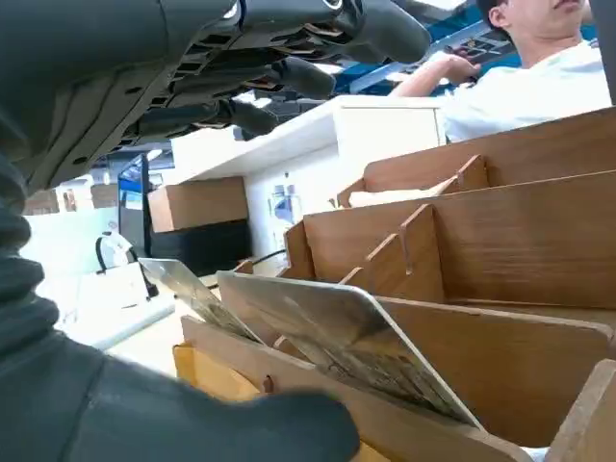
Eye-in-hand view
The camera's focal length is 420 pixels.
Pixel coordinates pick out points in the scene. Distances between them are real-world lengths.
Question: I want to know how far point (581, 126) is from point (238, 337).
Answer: 17.4cm.

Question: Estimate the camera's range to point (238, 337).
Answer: 16.9cm.

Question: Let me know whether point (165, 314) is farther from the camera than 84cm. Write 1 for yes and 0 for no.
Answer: 0

